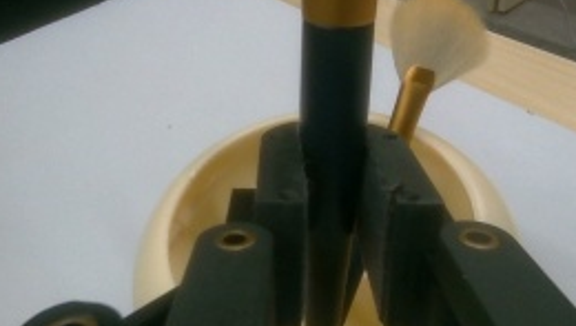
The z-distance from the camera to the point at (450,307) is 6.4 cm.
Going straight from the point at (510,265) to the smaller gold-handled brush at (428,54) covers 8.1 cm.
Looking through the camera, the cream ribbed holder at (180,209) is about 13.5 cm away.
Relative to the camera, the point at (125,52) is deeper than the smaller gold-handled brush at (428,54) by 26.8 cm.
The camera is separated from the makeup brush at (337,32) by 6.7 cm.
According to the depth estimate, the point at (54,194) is 28.9 cm from the camera.
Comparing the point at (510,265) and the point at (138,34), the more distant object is the point at (138,34).
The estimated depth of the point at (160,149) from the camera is 30.7 cm.
